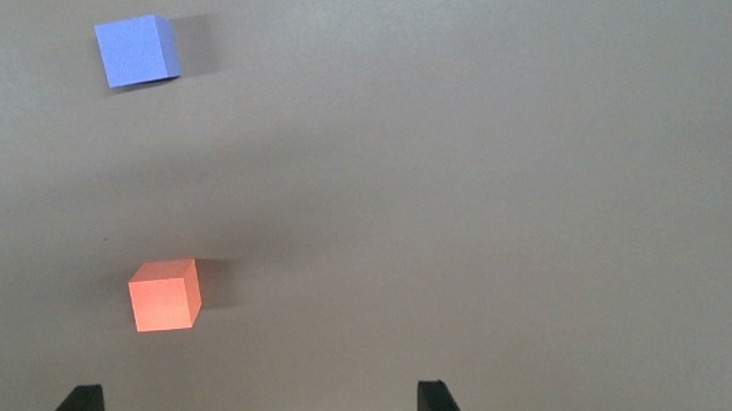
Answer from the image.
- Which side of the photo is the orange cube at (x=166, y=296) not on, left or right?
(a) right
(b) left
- a
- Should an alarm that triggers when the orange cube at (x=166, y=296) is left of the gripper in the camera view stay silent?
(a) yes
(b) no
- b
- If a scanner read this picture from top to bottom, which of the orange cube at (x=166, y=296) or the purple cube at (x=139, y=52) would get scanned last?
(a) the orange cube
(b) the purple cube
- a
